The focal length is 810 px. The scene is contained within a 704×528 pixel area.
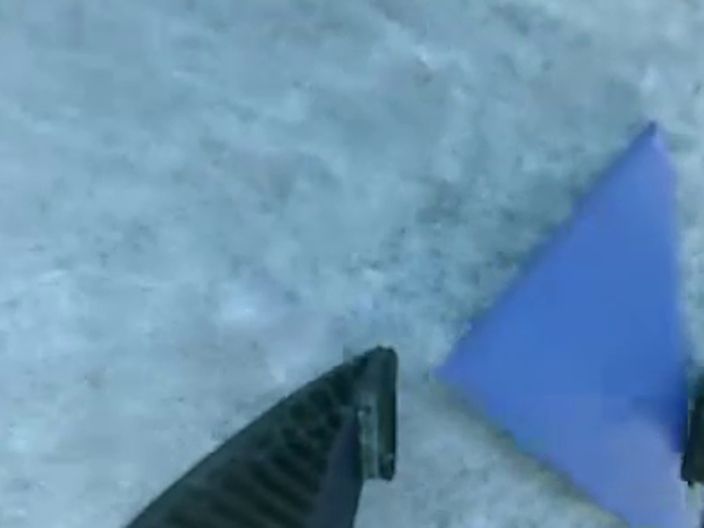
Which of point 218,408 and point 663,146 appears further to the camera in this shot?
point 218,408

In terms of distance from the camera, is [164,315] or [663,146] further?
[164,315]

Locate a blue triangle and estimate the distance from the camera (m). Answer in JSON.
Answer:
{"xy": [591, 313], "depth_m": 0.110}

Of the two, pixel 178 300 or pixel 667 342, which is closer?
pixel 667 342

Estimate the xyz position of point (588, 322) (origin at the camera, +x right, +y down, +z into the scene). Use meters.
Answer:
(0.033, 0.008, 0.111)

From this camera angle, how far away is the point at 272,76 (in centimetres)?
12.0

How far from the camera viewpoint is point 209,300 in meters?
0.131

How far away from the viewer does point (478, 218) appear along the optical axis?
119 millimetres

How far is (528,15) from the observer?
0.362 ft

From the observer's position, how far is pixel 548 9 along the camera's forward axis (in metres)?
0.110

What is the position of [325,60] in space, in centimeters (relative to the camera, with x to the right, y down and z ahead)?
(-0.4, -3.0, 11.8)

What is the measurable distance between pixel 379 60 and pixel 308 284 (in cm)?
3.6

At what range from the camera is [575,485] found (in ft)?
0.415

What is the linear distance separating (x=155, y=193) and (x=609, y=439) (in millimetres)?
77

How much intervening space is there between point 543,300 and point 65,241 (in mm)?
75

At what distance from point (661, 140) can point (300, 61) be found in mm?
53

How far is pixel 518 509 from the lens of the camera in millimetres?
130

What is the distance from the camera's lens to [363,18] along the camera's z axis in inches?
4.55
